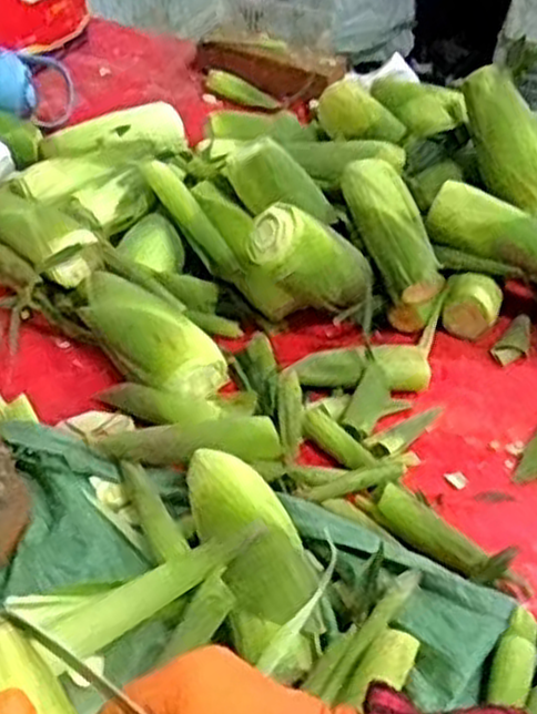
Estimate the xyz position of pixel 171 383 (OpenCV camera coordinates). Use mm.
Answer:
(-91, 25, 825)

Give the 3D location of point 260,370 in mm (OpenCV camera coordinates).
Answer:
(-8, 15, 903)

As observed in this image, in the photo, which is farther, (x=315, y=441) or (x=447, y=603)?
(x=315, y=441)

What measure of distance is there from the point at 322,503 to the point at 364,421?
11.8cm

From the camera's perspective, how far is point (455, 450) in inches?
33.88

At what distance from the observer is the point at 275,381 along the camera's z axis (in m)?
0.863

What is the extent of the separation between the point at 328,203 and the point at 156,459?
39.3 centimetres

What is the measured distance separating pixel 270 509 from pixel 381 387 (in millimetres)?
238

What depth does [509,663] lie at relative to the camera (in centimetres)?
63.4

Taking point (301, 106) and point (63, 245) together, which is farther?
point (301, 106)

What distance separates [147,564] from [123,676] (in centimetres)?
9.7

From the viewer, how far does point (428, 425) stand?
87.2cm

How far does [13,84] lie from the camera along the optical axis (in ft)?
3.910

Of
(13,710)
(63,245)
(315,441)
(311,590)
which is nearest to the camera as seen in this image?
(13,710)

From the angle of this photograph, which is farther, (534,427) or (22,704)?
(534,427)

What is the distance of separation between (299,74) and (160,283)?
0.603 metres

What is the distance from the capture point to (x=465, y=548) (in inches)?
28.46

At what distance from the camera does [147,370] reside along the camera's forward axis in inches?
32.85

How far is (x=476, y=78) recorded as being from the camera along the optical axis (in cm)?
105.1

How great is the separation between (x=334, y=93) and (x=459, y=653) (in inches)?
31.20

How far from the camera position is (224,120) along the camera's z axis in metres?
1.185

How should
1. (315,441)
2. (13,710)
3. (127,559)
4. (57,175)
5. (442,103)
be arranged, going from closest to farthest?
(13,710)
(127,559)
(315,441)
(57,175)
(442,103)

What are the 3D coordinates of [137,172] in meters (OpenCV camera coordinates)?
(-0.155, -0.218, 1.046)
